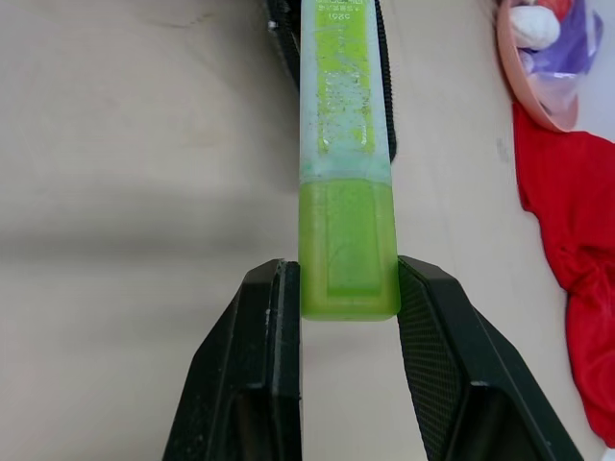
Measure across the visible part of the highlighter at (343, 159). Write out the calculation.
Physical span ~ 2.5 cm
Endpoints: (300, 161), (392, 158)
Span in pixels = sqrt((392 - 300)**2 + (161 - 158)**2) = 92 px
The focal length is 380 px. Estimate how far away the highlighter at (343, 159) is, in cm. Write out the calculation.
Depth = focal length * physical span / span in pixels = 380 * 2.5 / 92 = 10.3 cm
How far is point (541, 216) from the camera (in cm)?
47.0
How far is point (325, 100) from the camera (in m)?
0.106
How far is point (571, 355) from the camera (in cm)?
46.6
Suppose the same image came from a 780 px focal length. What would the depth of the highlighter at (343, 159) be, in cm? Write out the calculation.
Depth = focal length * physical span / span in pixels = 780 * 2.5 / 92 = 21.2 cm
